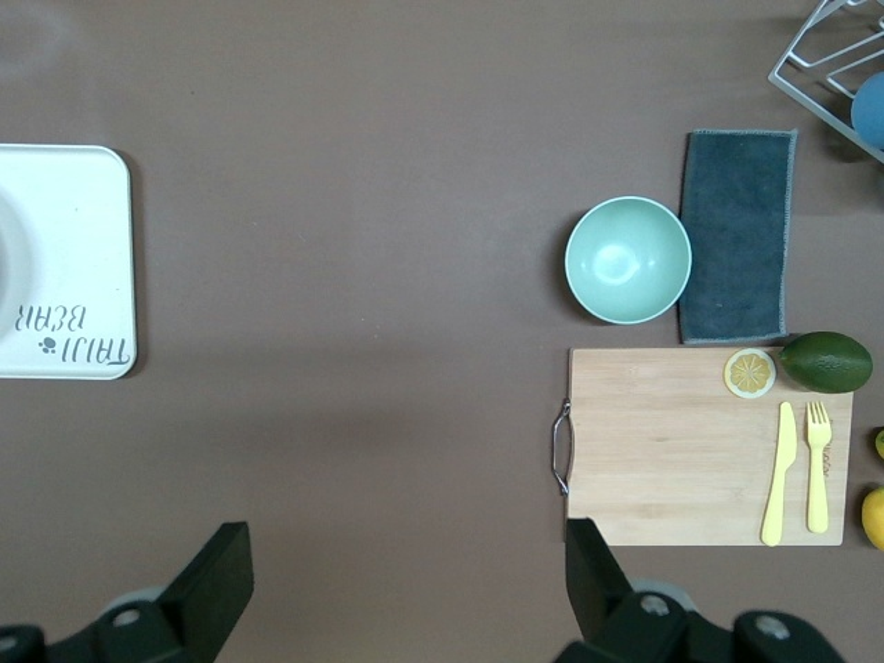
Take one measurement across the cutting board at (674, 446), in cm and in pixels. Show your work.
Physical size ~ 32.3 cm
Edges: (573, 446), (848, 446)
Size in pixels = 848 - 573 = 275 px
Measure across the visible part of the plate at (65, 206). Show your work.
Physical size ~ 26.2 cm
Edges: (68, 147), (68, 377)
Size in pixels = 377 - 147 = 230 px
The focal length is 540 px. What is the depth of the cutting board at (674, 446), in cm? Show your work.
Depth = focal length * physical size / size in pixels = 540 * 32.3 / 275 = 63.4 cm
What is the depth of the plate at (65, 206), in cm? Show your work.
Depth = focal length * physical size / size in pixels = 540 * 26.2 / 230 = 61.5 cm
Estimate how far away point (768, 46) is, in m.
0.582
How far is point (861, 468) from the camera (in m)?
0.628
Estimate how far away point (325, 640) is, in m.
0.654
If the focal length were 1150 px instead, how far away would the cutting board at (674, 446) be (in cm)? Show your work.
Depth = focal length * physical size / size in pixels = 1150 * 32.3 / 275 = 135.1 cm
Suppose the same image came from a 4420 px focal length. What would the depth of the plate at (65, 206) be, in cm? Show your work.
Depth = focal length * physical size / size in pixels = 4420 * 26.2 / 230 = 503.5 cm
